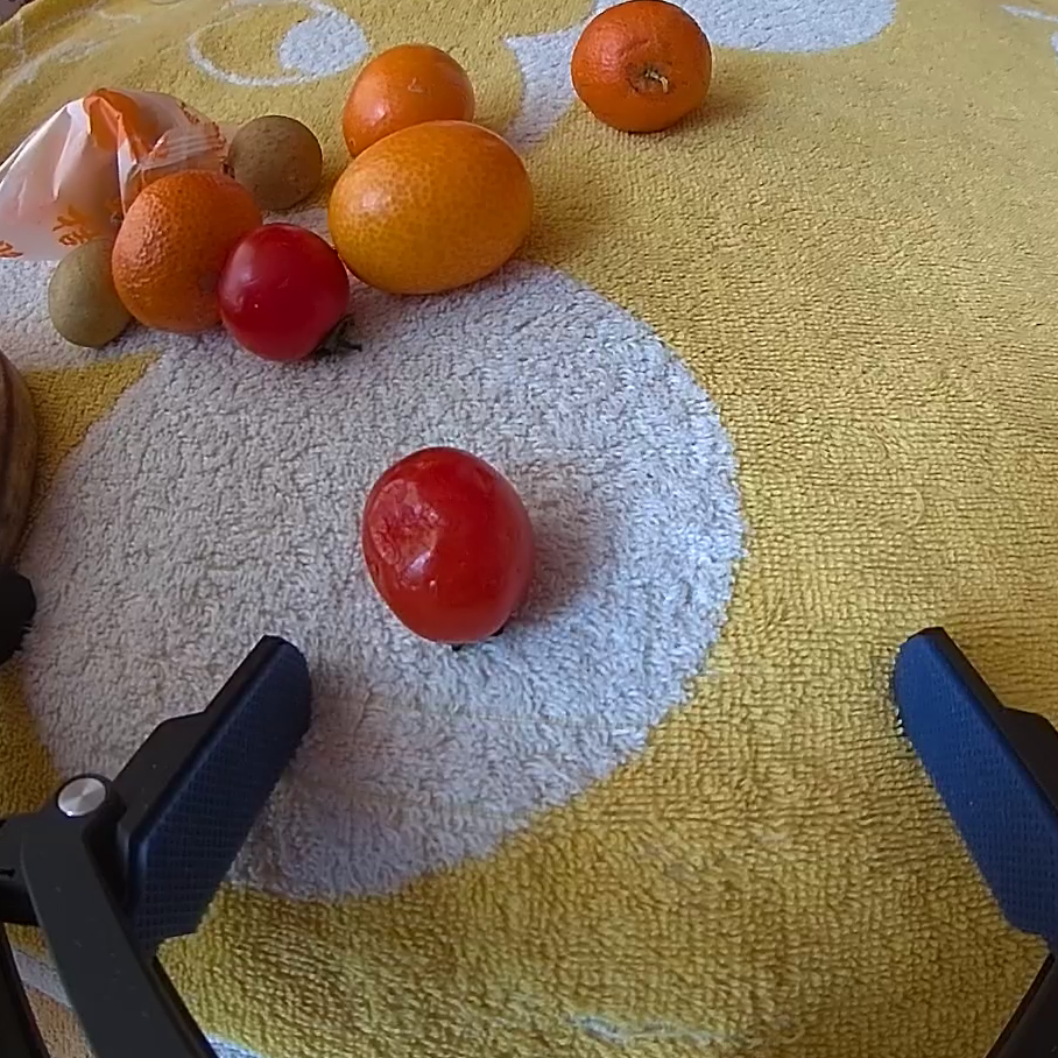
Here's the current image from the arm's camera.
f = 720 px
If you covered the half of the photo that does show the part of the yellow towel at (x=966, y=329), which half would stay visible, left or right? left
Which direction, right or left, would a camera pan that heads toward the yellow towel at (x=966, y=329)? right
